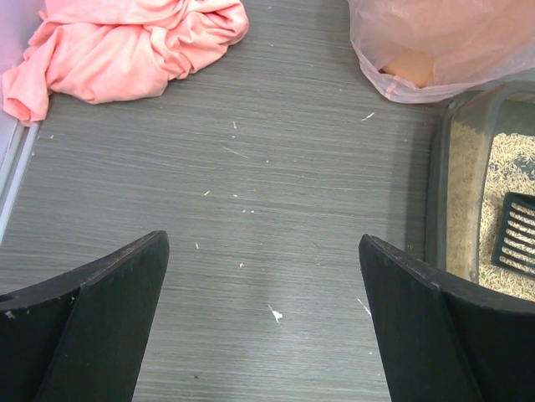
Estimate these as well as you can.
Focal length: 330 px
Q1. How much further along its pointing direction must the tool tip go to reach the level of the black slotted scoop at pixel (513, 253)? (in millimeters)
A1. 121 mm.

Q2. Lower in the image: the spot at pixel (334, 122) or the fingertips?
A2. The fingertips.

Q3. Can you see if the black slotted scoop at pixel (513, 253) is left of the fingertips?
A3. No.

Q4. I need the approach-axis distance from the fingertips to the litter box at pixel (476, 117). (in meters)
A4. 0.214 m.

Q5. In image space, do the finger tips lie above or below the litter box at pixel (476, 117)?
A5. Below.

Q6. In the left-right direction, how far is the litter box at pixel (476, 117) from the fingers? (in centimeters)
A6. Right 22.9 cm.

